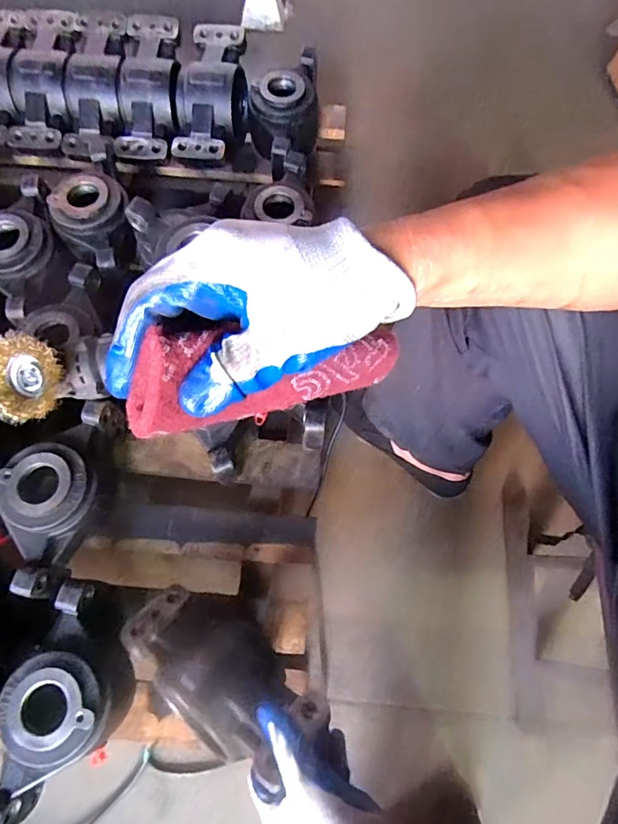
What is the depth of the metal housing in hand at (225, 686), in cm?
50.0
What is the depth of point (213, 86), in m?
0.745
